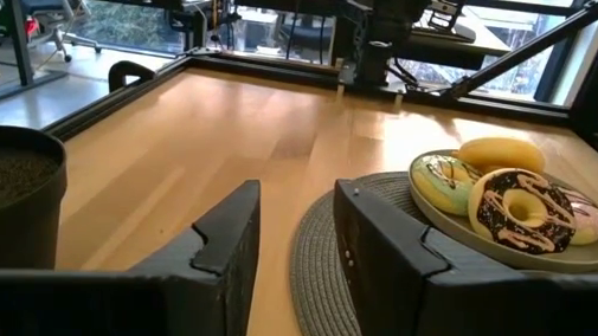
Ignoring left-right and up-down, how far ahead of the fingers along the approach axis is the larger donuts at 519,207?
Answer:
Approximately 20.4cm
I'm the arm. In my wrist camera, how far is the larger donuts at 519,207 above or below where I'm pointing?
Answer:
12.9cm down
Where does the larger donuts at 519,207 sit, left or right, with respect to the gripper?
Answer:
Right
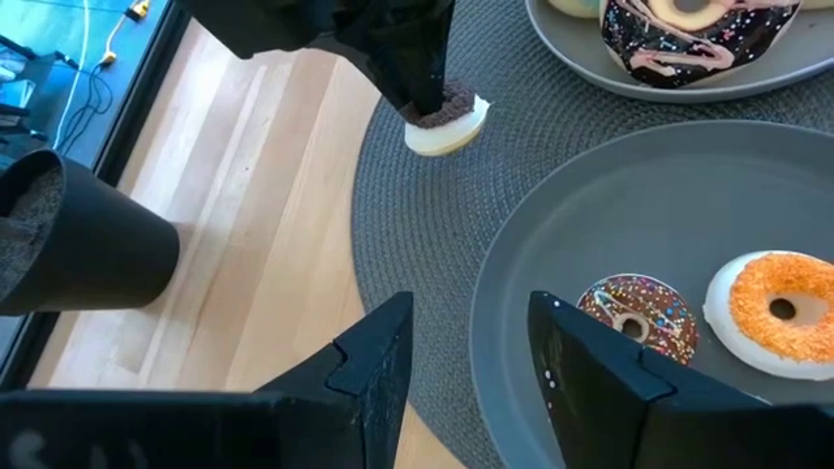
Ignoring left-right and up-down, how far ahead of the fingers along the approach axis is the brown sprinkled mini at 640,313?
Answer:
Approximately 6.4cm
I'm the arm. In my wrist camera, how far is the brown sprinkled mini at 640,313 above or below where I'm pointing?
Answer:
3.7cm down
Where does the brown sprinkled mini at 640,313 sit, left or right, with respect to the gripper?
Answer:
Right
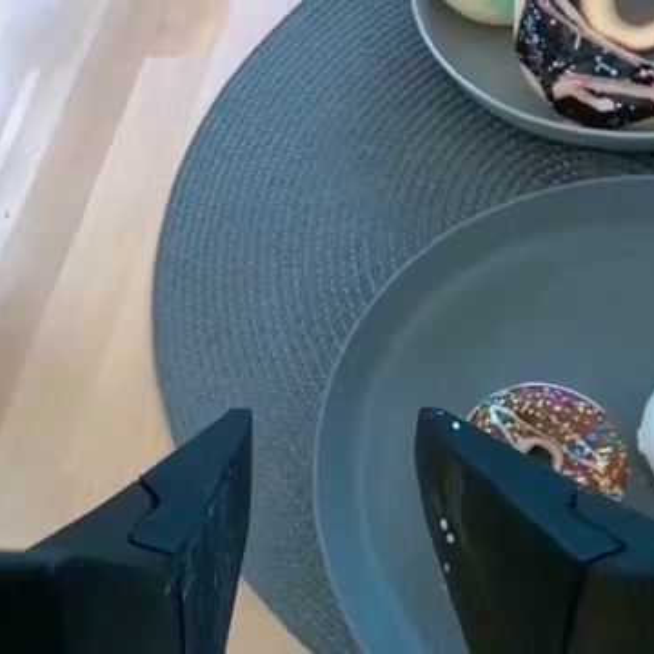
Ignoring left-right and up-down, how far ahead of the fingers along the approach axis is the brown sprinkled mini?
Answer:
Approximately 6.4cm
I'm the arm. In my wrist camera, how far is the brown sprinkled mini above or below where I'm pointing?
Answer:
3.7cm down
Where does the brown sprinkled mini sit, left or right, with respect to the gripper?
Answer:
Right
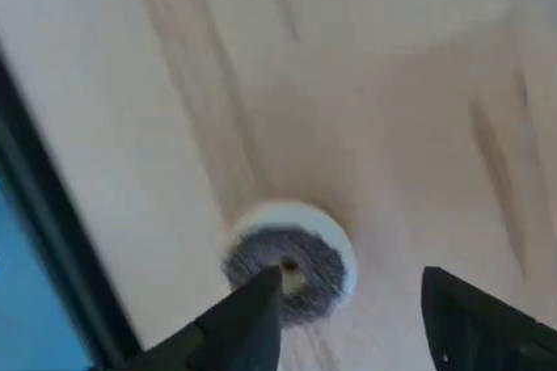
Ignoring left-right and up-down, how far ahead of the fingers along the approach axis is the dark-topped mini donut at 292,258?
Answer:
Approximately 3.6cm
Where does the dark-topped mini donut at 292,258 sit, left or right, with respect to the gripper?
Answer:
Left
